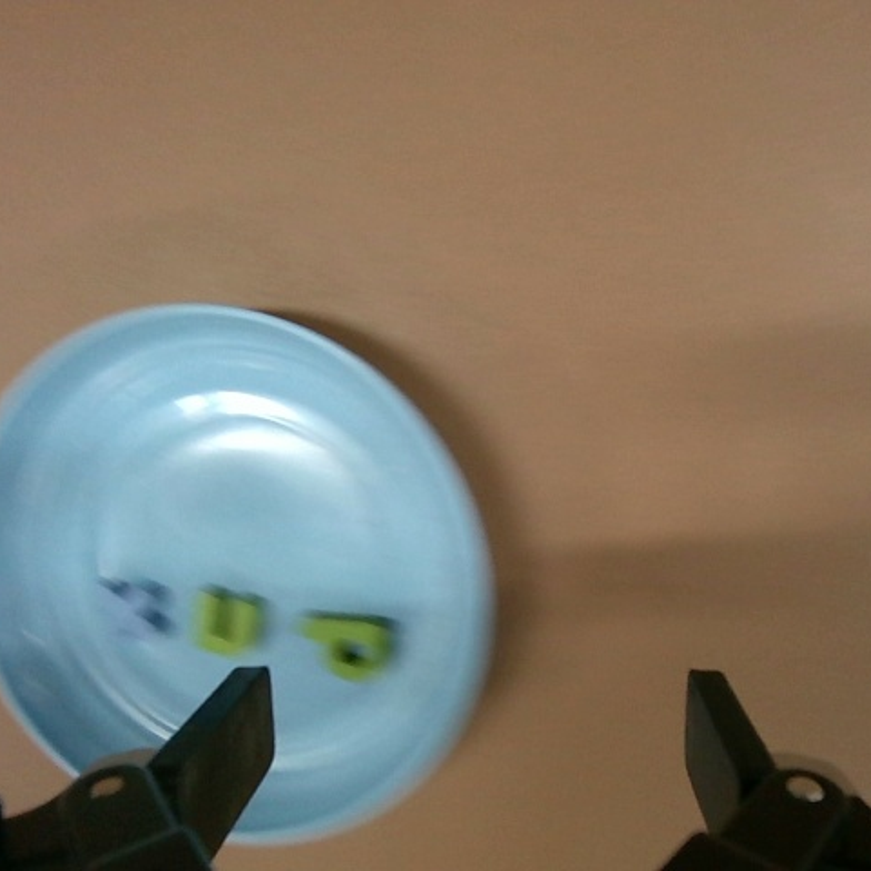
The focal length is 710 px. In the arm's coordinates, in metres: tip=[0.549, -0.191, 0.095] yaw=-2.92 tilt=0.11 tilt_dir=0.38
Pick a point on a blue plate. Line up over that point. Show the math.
Blue plate: at (204, 494)
Spot straight below the gripper: (524, 581)
Offset right in the picture ≈ -0.123 m
Offset up in the picture ≈ 0.034 m
Picture right, in the arm's axes = (cos(yaw), sin(yaw)) = (cos(-2.92), sin(-2.92)) = (-0.976, -0.220)
Picture up, in the arm's axes = (-sin(yaw), cos(yaw)) = (0.220, -0.976)
Move = offset right × picture right + offset up × picture up = -0.123 × (-0.976, -0.220) + 0.034 × (0.220, -0.976) = (0.128, -0.006) m
Target = tip + move = (0.549, -0.191) + (0.128, -0.006) = (0.677, -0.197) m
Distance to move = √(0.128² + (-0.006)²) = 0.128 m
Lined up before moving (within 0.02 m)? 0.128 ≥ 0.02, so no
